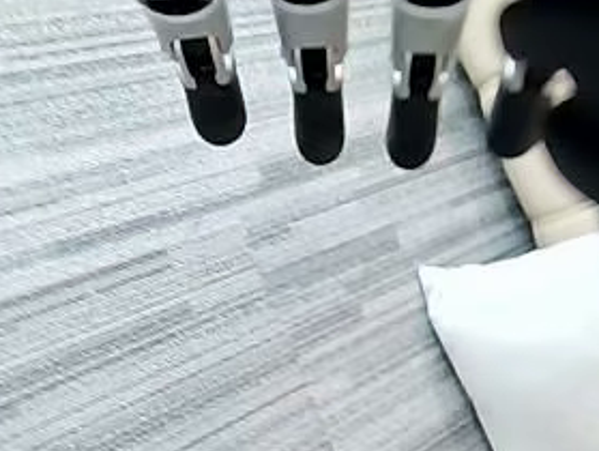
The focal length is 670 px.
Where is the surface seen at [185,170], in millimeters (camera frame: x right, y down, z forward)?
(-106, -52, 686)

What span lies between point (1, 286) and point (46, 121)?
0.492 feet

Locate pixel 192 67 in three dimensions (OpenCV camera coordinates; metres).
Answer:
(-0.022, -0.034, 0.153)

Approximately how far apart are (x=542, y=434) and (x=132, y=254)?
47.8 centimetres

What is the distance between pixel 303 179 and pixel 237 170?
7.3 cm

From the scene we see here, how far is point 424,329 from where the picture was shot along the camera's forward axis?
757mm

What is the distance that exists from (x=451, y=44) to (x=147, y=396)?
0.537 m

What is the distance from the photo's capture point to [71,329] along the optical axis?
2.003ft

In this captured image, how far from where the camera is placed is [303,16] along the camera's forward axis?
0.151 metres

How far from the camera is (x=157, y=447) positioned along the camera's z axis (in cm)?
61.3

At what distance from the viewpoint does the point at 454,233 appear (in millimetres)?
806

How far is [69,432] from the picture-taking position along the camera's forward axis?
0.589 metres

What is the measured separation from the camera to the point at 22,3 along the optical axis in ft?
2.172

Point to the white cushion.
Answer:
[550,374]

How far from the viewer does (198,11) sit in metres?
0.135
